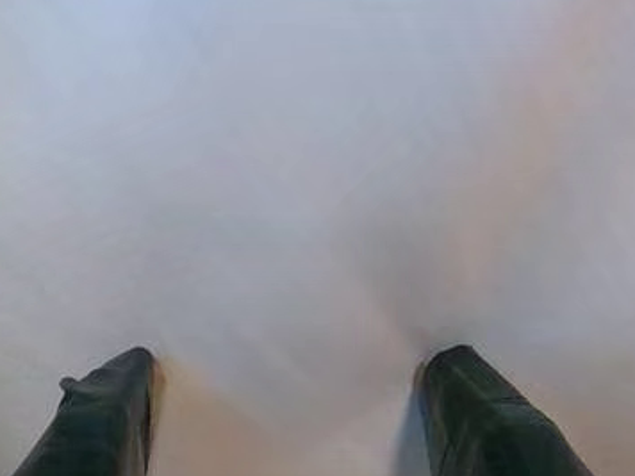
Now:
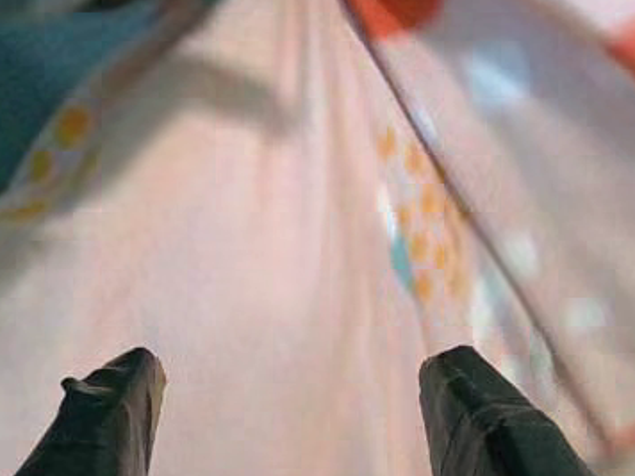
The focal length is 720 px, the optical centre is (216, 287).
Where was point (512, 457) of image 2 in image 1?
on the gripper
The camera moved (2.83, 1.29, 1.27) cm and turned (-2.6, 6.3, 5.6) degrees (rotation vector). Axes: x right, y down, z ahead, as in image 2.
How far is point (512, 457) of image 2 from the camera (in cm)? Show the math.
Same point in image 1: it moves with the camera, so can't triangulate
Depth ≈ 7.4 cm
